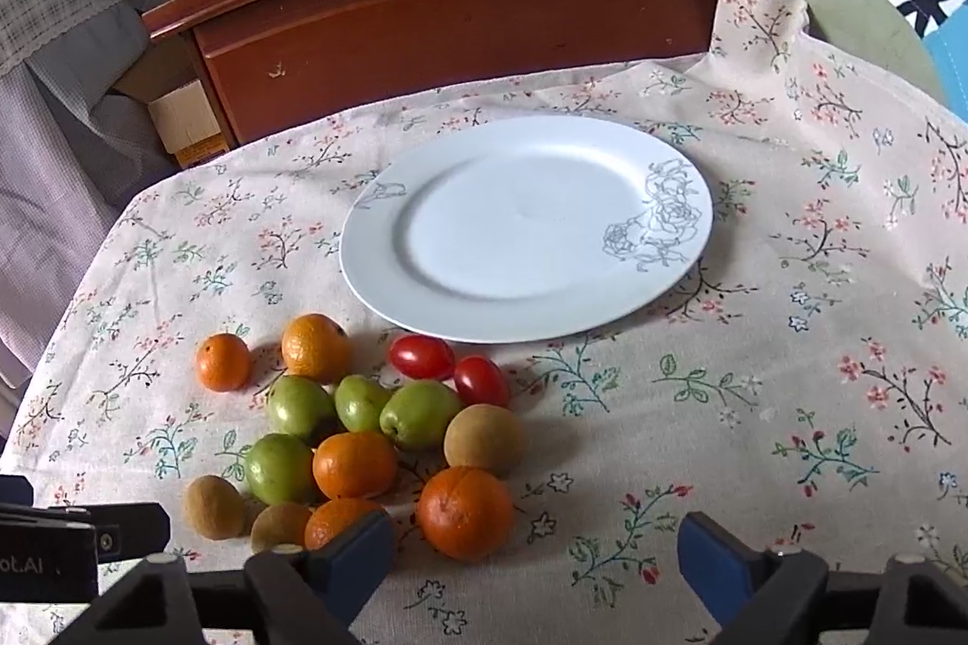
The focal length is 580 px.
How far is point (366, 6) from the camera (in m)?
0.35
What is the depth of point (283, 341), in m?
0.25
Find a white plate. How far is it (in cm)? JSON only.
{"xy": [523, 229], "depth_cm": 30.4}
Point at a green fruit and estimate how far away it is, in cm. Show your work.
Pixel: (419, 411)
Edge pixels: (401, 446), (437, 382)
Span in pixels = sqrt((437 - 401)^2 + (446 - 382)^2) = 73 px
Real span ≈ 2.9 cm
Distance = focal length * real span / span in pixels = 580 * 2.9 / 73 = 23.0 cm
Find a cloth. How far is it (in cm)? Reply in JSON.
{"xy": [900, 351], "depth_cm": 22.2}
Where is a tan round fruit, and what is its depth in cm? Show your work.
Pixel: (484, 436)
Edge pixels: (446, 430), (525, 445)
Span in pixels = sqrt((525 - 446)^2 + (445 - 430)^2) = 80 px
Real span ≈ 2.9 cm
Distance = focal length * real span / span in pixels = 580 * 2.9 / 80 = 21.0 cm
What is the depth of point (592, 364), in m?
0.24
